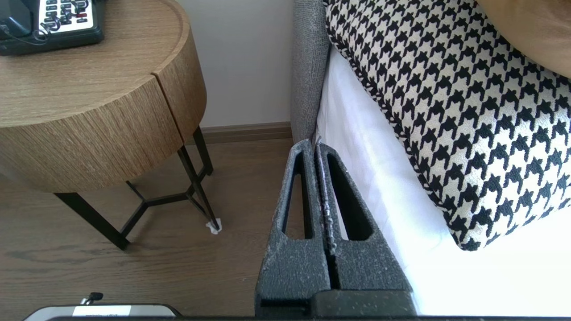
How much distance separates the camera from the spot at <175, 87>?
43.2cm.

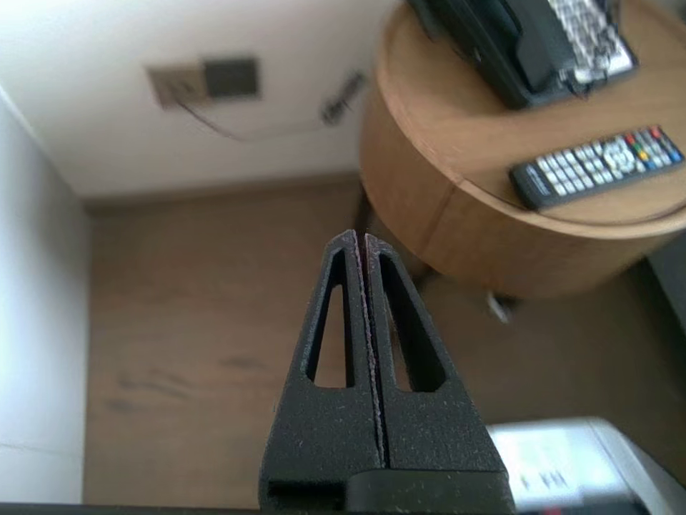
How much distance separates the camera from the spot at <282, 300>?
96.4cm.

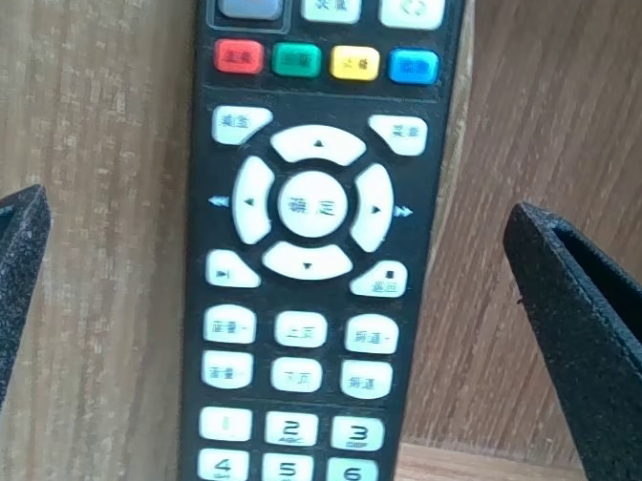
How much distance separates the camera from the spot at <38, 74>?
12.9cm.

